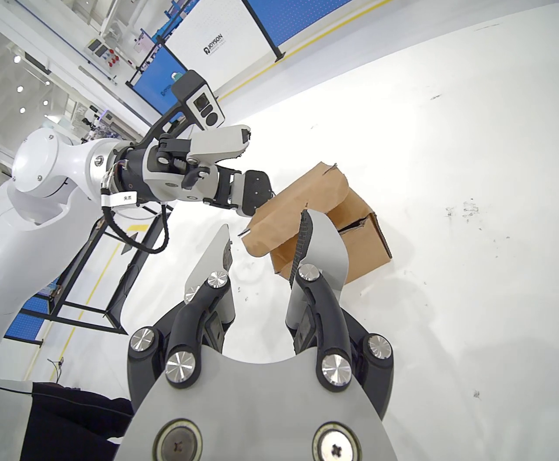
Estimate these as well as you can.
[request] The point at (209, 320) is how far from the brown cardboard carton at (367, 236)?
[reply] 13.4 cm
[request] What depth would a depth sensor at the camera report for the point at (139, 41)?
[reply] 322.0 cm
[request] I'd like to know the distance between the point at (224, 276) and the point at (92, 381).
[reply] 244.4 cm
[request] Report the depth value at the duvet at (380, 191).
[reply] I can't tell, because I don't see any duvet.
